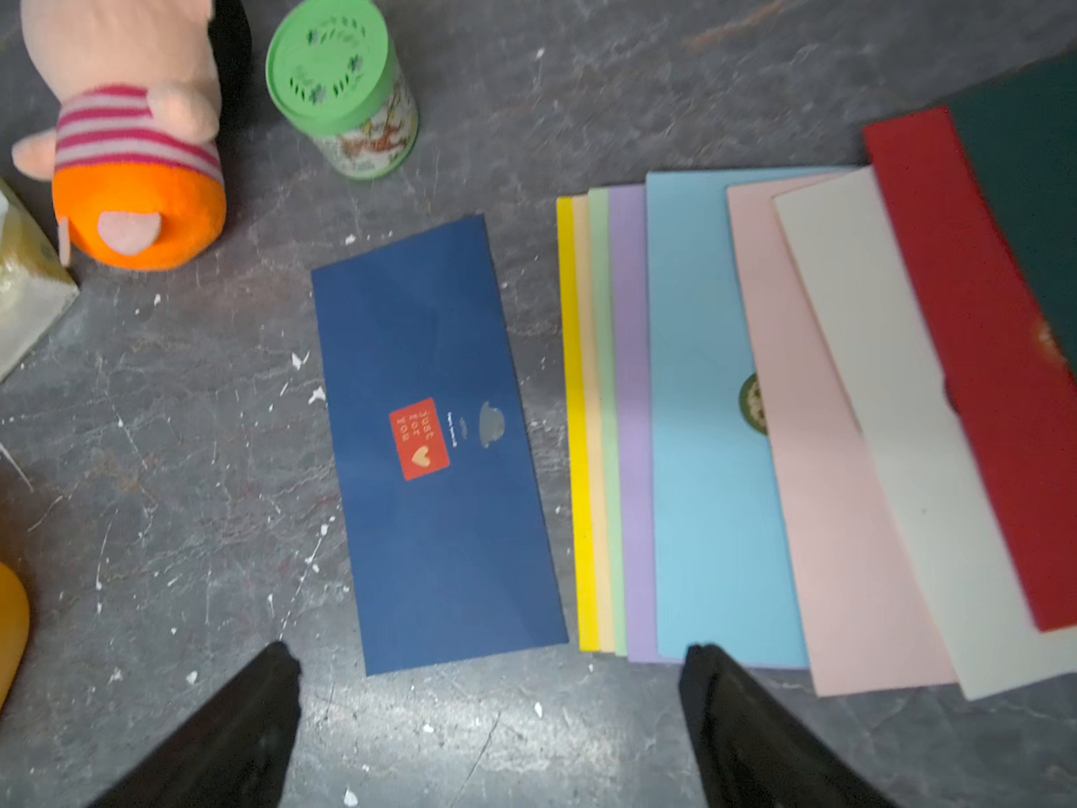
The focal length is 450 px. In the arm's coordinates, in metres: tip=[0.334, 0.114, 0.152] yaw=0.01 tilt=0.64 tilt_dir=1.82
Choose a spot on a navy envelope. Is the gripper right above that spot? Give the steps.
Navy envelope: pixel (449, 545)
Spot straight below the gripper: (553, 555)
Gap right in the image ≈ -0.056 m
Gap up in the image ≈ 0.003 m
Image right, in the arm's axes = (cos(yaw), sin(yaw)) = (cos(0.01), sin(0.01)) = (1.000, 0.010)
Image up, in the arm's axes = (-sin(yaw), cos(yaw)) = (-0.010, 1.000)
Move = gap right × image right + gap up × image up = -0.056 × (1.000, 0.010) + 0.003 × (-0.010, 1.000) = (-0.056, 0.002) m
New position = tip + move = (0.334, 0.114) + (-0.056, 0.002) = (0.278, 0.116) m
Distance to move = √((-0.056)² + 0.002²) = 0.056 m
Lined up (within 0.02 m)? 0.056 ≥ 0.02, so no
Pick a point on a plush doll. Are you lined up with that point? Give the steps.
Plush doll: pixel (139, 77)
Spot straight below the gripper: (553, 555)
Gap right in the image ≈ -0.200 m
Gap up in the image ≈ 0.221 m
Image right, in the arm's axes = (cos(yaw), sin(yaw)) = (cos(0.01), sin(0.01)) = (1.000, 0.010)
Image up, in the arm's axes = (-sin(yaw), cos(yaw)) = (-0.010, 1.000)
Move = gap right × image right + gap up × image up = -0.200 × (1.000, 0.010) + 0.221 × (-0.010, 1.000) = (-0.202, 0.219) m
New position = tip + move = (0.334, 0.114) + (-0.202, 0.219) = (0.132, 0.333) m
Distance to move = √((-0.202)² + 0.219²) = 0.298 m
Lined up (within 0.02 m)? 0.298 ≥ 0.02, so no
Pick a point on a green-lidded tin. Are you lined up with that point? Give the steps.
Green-lidded tin: pixel (336, 85)
Spot straight below the gripper: (553, 555)
Gap right in the image ≈ -0.102 m
Gap up in the image ≈ 0.217 m
Image right, in the arm's axes = (cos(yaw), sin(yaw)) = (cos(0.01), sin(0.01)) = (1.000, 0.010)
Image up, in the arm's axes = (-sin(yaw), cos(yaw)) = (-0.010, 1.000)
Move = gap right × image right + gap up × image up = -0.102 × (1.000, 0.010) + 0.217 × (-0.010, 1.000) = (-0.104, 0.216) m
New position = tip + move = (0.334, 0.114) + (-0.104, 0.216) = (0.230, 0.330) m
Distance to move = √((-0.104)² + 0.216²) = 0.240 m
Lined up (within 0.02 m)? 0.240 ≥ 0.02, so no
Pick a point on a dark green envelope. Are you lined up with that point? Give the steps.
Dark green envelope: pixel (1032, 153)
Spot straight below the gripper: (553, 555)
Gap right in the image ≈ 0.229 m
Gap up in the image ≈ 0.181 m
Image right, in the arm's axes = (cos(yaw), sin(yaw)) = (cos(0.01), sin(0.01)) = (1.000, 0.010)
Image up, in the arm's axes = (-sin(yaw), cos(yaw)) = (-0.010, 1.000)
Move = gap right × image right + gap up × image up = 0.229 × (1.000, 0.010) + 0.181 × (-0.010, 1.000) = (0.227, 0.183) m
New position = tip + move = (0.334, 0.114) + (0.227, 0.183) = (0.561, 0.297) m
Distance to move = √(0.227² + 0.183²) = 0.292 m
Lined up (within 0.02 m)? 0.292 ≥ 0.02, so no
